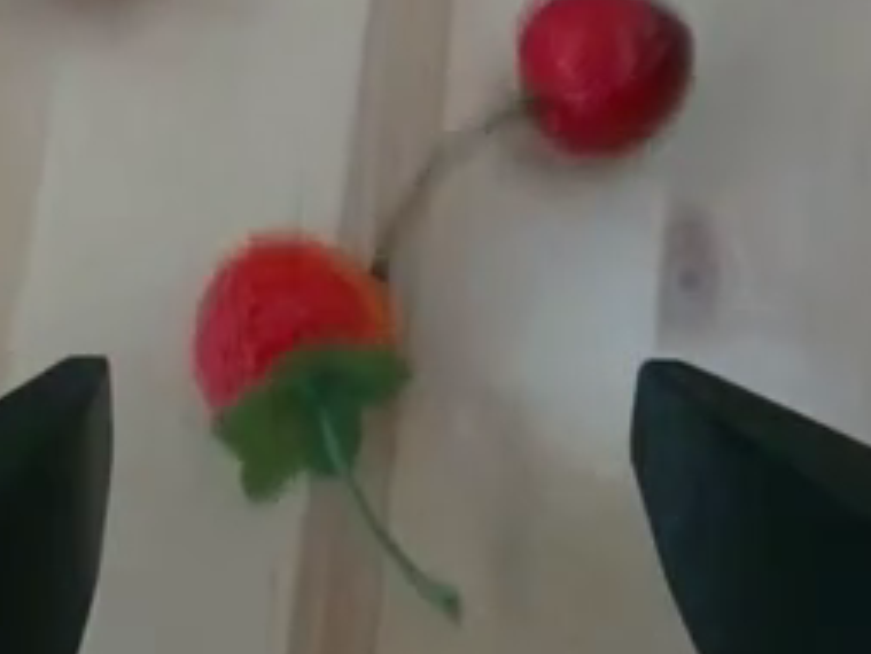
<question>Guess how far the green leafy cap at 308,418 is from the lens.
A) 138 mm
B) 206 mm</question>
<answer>A</answer>
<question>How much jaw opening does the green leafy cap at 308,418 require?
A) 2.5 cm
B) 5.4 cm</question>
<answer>A</answer>
